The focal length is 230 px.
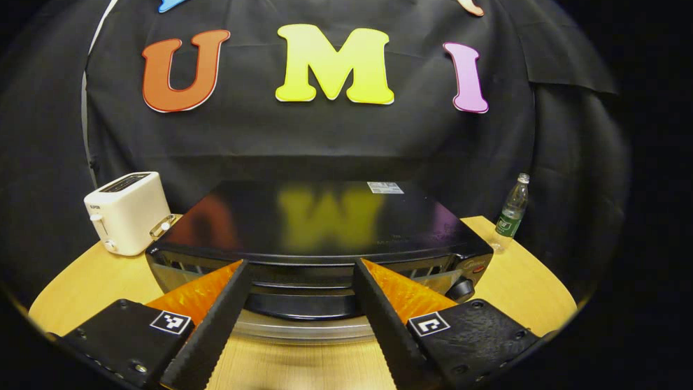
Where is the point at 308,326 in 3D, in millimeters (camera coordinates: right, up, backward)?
(-25, -125, -154)

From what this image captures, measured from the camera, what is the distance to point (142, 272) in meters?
0.261

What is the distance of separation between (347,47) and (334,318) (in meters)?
0.650

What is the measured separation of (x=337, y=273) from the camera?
154 mm

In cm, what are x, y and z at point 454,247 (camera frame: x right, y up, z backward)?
(9.8, -5.4, -17.9)

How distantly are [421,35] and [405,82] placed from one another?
0.223 metres

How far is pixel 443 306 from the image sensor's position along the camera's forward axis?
9.0 centimetres

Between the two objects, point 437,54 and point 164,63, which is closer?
point 164,63

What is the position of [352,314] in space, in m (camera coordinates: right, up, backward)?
(0.008, -0.102, -0.146)

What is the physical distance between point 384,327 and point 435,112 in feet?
2.126

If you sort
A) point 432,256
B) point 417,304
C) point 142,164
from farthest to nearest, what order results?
point 142,164
point 432,256
point 417,304

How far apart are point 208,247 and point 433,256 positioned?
0.589 ft

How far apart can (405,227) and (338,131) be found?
1.370 feet

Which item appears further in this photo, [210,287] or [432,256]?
[432,256]

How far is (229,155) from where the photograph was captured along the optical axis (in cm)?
52.2

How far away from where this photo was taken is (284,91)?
494 millimetres

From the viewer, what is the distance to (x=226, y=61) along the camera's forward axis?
0.424 meters

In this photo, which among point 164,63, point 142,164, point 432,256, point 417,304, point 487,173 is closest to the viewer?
point 417,304

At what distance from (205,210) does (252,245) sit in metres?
0.092

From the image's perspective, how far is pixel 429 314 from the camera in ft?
0.253

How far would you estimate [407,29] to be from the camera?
0.491 meters

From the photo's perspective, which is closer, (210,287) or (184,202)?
(210,287)

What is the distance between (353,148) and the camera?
57.9 centimetres
